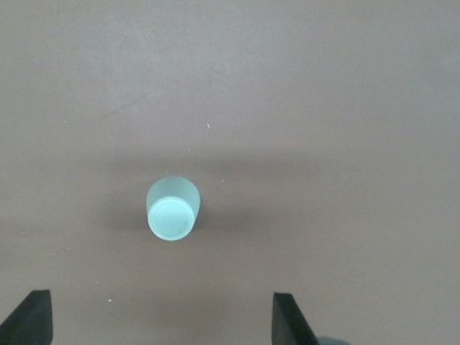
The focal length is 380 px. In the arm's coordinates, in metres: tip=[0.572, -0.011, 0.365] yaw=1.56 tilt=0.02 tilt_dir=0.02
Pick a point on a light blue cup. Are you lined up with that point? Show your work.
Light blue cup: pixel (173, 198)
Spot straight below the gripper: (179, 171)
Gap right in the image ≈ -0.007 m
Gap up in the image ≈ -0.019 m
Image right, in the arm's axes = (cos(yaw), sin(yaw)) = (cos(1.56), sin(1.56)) = (0.011, 1.000)
Image up, in the arm's axes = (-sin(yaw), cos(yaw)) = (-1.000, 0.011)
Move = gap right × image right + gap up × image up = -0.007 × (0.011, 1.000) + (-0.019) × (-1.000, 0.011) = (0.019, -0.007) m
New position = tip + move = (0.572, -0.011) + (0.019, -0.007) = (0.591, -0.018) m
Length of the move = √(0.019² + (-0.007)²) = 0.02025 m
Lined up (within 0.02 m)? 0.02025 ≥ 0.02, so no
